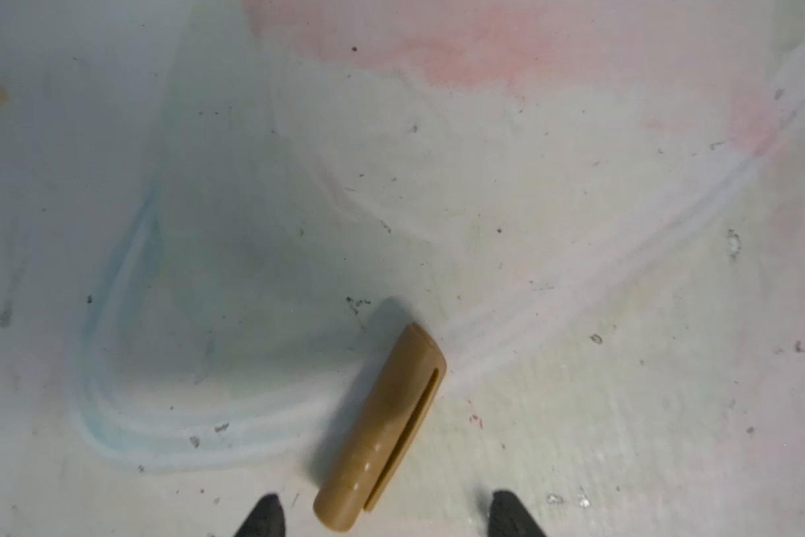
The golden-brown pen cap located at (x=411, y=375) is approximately 17 millimeters in width.
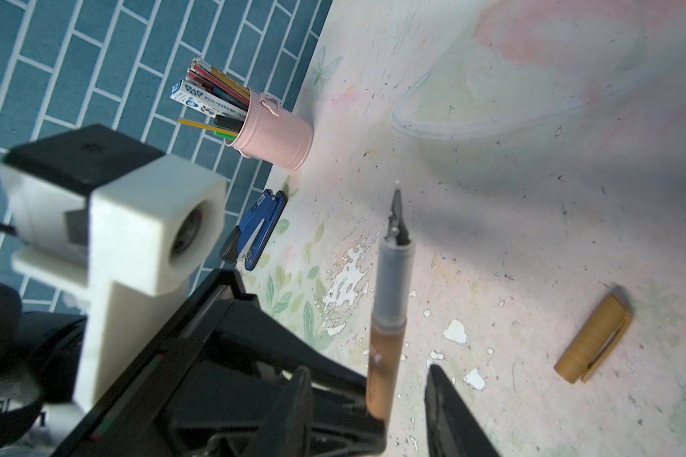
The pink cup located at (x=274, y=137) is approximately 111 millimeters in width.
